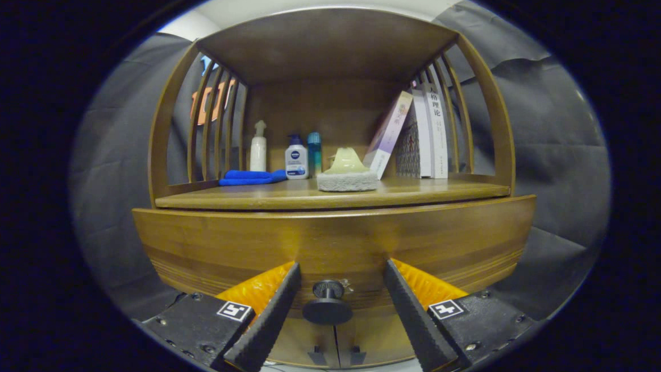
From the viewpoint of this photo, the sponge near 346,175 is 19 centimetres away.
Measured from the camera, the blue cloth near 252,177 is 38 centimetres away.
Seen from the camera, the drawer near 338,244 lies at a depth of 14 centimetres.
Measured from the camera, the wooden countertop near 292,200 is 17 centimetres away.
